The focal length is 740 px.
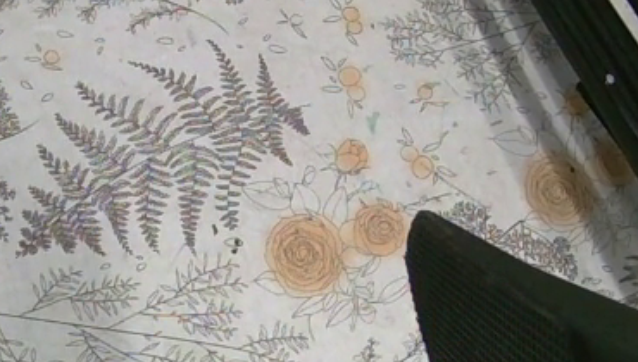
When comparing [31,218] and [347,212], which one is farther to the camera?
[347,212]

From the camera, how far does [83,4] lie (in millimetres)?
365

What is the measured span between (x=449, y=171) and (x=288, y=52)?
10.5cm

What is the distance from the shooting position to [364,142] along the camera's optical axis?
39.5 centimetres

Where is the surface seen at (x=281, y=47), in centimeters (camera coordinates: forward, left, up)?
(39.3, 2.0, 7.1)

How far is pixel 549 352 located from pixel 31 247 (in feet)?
0.939

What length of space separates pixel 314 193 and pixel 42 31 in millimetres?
161

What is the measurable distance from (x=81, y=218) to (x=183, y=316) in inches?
2.63

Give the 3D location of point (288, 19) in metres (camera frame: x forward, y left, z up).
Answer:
(0.398, 0.017, 0.087)

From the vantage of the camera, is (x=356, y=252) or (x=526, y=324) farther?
(x=356, y=252)

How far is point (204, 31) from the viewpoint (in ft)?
1.253

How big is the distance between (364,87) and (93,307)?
7.11 inches

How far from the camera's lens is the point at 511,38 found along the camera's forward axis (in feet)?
1.434

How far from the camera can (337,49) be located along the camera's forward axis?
15.86 inches

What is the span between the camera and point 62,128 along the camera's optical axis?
13.70 inches

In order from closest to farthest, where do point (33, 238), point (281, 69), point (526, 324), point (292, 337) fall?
1. point (526, 324)
2. point (33, 238)
3. point (292, 337)
4. point (281, 69)

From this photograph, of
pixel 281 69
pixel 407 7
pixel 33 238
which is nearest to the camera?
pixel 33 238

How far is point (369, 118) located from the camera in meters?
0.399

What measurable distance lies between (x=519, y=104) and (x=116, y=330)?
0.248 m

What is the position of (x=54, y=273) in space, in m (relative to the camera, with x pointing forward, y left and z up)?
(0.333, 0.123, -0.043)

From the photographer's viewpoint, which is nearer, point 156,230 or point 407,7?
point 156,230

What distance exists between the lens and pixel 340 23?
0.407 metres

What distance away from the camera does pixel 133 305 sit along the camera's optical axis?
34.1 cm
